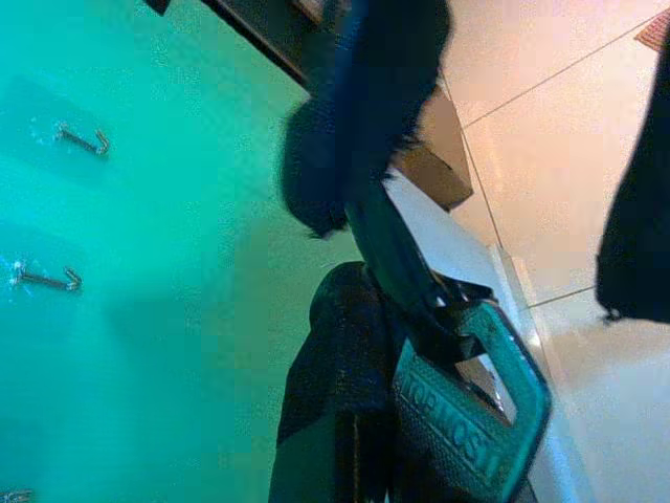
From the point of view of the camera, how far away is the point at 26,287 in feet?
0.63

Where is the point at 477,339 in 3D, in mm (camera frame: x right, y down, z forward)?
(20, 12, 61)

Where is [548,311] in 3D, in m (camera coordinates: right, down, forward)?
(0.412, 0.113, 0.828)

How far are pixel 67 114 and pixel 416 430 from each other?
27.2 cm

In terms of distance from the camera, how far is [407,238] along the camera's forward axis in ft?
0.24

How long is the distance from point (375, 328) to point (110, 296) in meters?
0.20

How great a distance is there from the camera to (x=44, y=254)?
0.20m

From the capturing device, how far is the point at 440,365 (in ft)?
0.20

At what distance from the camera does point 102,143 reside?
0.26 meters

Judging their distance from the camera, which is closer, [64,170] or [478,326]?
[478,326]

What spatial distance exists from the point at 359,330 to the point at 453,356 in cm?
1.5

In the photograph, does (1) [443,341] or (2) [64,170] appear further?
(2) [64,170]

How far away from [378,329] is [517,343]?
0.070 feet

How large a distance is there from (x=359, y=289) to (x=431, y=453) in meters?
0.03

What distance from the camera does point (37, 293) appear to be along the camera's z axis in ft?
0.64

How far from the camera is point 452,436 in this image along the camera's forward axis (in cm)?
5.7

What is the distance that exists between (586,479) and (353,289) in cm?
82.3

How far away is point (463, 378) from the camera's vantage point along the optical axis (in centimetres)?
5.9

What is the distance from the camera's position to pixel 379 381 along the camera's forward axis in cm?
6.3

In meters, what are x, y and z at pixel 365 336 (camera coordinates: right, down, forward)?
(0.005, 0.013, 0.067)
